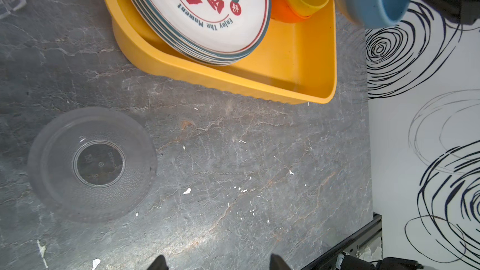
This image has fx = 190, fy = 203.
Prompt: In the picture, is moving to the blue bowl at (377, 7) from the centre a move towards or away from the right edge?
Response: towards

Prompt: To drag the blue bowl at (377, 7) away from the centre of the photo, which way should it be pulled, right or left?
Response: right

